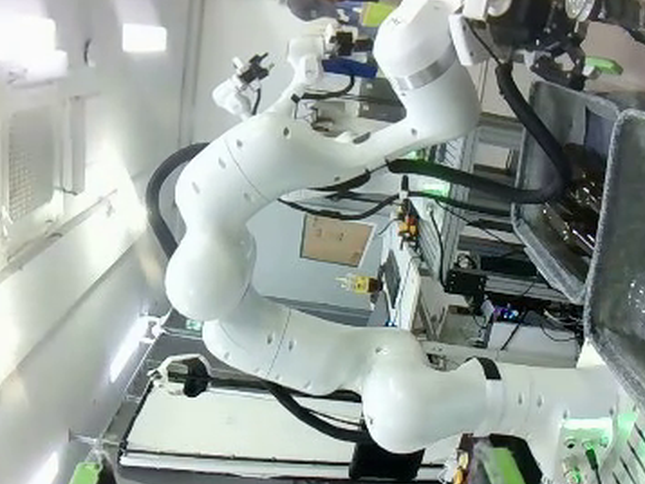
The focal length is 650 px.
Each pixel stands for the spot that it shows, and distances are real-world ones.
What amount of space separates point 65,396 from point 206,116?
289.8cm

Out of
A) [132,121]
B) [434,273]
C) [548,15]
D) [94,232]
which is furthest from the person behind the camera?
[132,121]

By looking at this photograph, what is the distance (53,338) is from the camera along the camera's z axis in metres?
3.34

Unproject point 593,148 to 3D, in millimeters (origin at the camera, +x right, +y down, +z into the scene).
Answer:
(362, -128, 820)

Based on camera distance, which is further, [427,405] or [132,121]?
[132,121]

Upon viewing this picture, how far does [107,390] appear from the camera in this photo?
13.744 ft

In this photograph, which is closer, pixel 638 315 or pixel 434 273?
pixel 638 315

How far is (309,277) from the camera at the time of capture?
5863mm

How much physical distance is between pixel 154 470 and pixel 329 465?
120.8cm

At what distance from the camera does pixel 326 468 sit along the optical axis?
13.541ft

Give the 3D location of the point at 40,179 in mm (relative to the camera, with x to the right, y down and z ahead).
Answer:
(-1407, -332, 3066)

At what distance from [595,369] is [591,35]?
500 millimetres

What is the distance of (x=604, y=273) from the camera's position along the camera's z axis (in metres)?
0.58

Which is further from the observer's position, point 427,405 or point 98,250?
point 98,250

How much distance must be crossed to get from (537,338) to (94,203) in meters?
2.62

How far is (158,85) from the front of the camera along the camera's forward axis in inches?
185.02

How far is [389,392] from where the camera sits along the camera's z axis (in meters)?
0.90

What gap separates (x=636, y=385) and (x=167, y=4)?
4.81 metres

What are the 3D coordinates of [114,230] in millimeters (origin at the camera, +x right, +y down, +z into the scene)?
(-1347, -89, 4105)

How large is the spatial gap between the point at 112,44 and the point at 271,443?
2792mm

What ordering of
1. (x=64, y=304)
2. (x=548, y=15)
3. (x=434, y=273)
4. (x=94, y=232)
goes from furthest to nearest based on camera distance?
1. (x=94, y=232)
2. (x=64, y=304)
3. (x=434, y=273)
4. (x=548, y=15)

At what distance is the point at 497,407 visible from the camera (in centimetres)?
91.9

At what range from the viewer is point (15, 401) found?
114.78 inches
